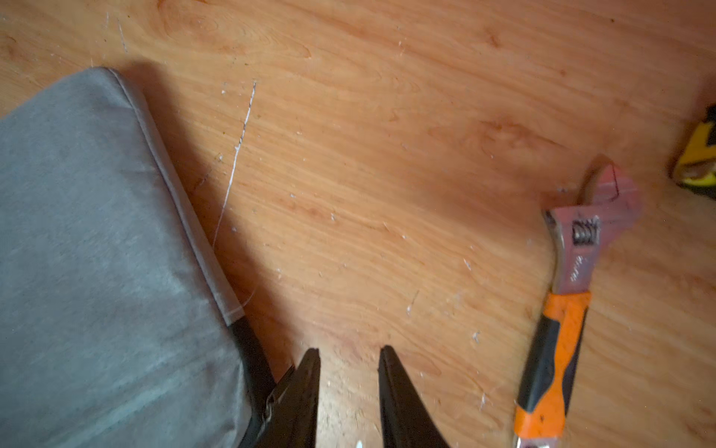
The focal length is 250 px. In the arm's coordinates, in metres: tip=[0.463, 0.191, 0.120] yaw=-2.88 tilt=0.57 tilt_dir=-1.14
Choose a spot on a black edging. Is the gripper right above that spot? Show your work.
Black edging: at (247, 350)
Spot straight below the gripper: (366, 302)
Gap right in the picture: about -0.087 m
Gap up in the picture: about -0.030 m
Picture right, in the arm's axes = (cos(yaw), sin(yaw)) = (cos(-2.88), sin(-2.88)) = (-0.966, -0.259)
Picture up, in the arm's axes = (-sin(yaw), cos(yaw)) = (0.259, -0.966)
Move = gap right * picture right + gap up * picture up = -0.087 * (-0.966, -0.259) + (-0.030) * (0.259, -0.966) = (0.076, 0.052) m
Target = tip + move = (0.463, 0.191) + (0.076, 0.052) = (0.539, 0.243) m
Distance to move = sqrt(0.076^2 + 0.052^2) = 0.092 m
Lined up (within 0.02 m)? 0.092 >= 0.02, so no
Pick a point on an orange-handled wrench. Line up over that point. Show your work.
Orange-handled wrench: at (558, 337)
Spot straight below the gripper: (366, 302)
Gap right in the picture: about 0.133 m
Gap up in the picture: about -0.015 m
Picture right, in the arm's axes = (cos(yaw), sin(yaw)) = (cos(-2.88), sin(-2.88)) = (-0.966, -0.259)
Picture up, in the arm's axes = (-sin(yaw), cos(yaw)) = (0.259, -0.966)
Move = gap right * picture right + gap up * picture up = 0.133 * (-0.966, -0.259) + (-0.015) * (0.259, -0.966) = (-0.132, -0.020) m
Target = tip + move = (0.463, 0.191) + (-0.132, -0.020) = (0.331, 0.171) m
Distance to move = sqrt((-0.132)^2 + (-0.020)^2) = 0.134 m
Lined up to begin with (within 0.02 m)? 0.134 >= 0.02, so no
